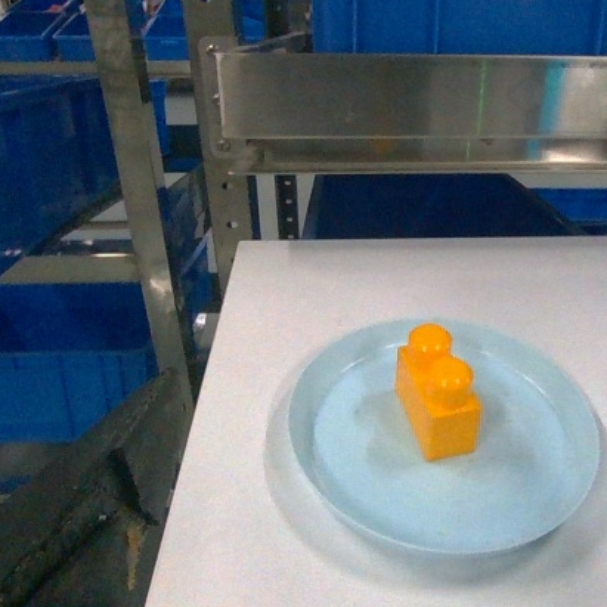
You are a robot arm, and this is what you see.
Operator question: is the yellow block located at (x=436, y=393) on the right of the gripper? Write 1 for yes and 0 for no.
1
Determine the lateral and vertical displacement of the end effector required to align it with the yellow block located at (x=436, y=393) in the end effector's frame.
right by 0.028 m and down by 0.155 m
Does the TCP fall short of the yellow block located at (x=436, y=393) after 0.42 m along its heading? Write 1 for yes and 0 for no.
0
